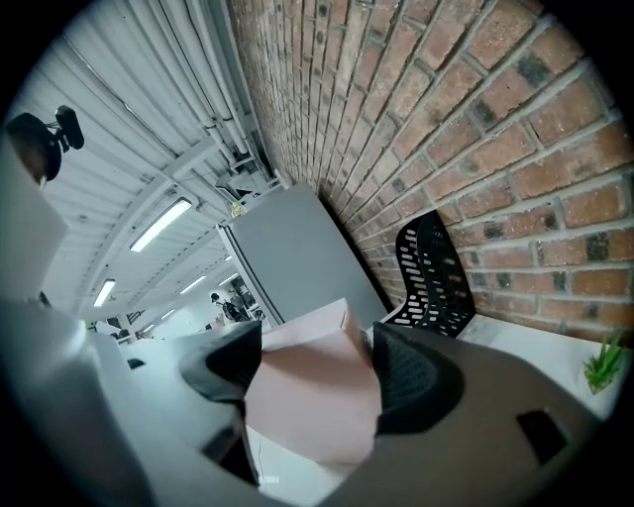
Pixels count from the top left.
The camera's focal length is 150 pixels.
- distance camera pixel (445, 182)
Report lengths in cm. Roughly is fine.
- around 22cm
- distance camera pixel (259, 379)
Report lengths in cm. Roughly is fine.
- around 9cm
- distance camera pixel (239, 244)
Report lengths in cm. Roughly is fine.
- around 72cm
- distance camera pixel (268, 164)
Report lengths in cm. Roughly is fine.
- around 196cm
- distance camera pixel (185, 320)
Report lengths in cm. Roughly is fine.
- around 372cm
- distance camera pixel (226, 187)
Report lengths in cm. Roughly is fine.
- around 184cm
